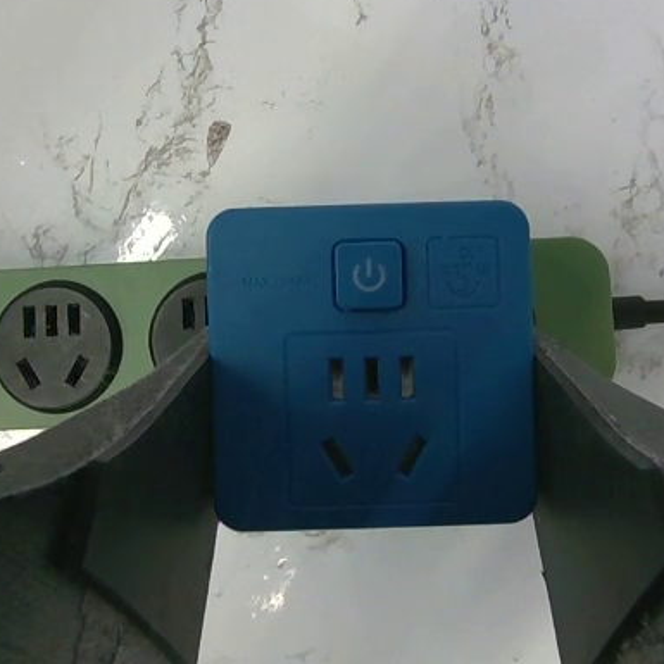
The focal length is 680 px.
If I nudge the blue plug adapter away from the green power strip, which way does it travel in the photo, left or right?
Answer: left
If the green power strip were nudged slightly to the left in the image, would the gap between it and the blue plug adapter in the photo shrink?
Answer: yes
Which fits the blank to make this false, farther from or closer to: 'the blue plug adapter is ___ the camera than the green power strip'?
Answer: farther from
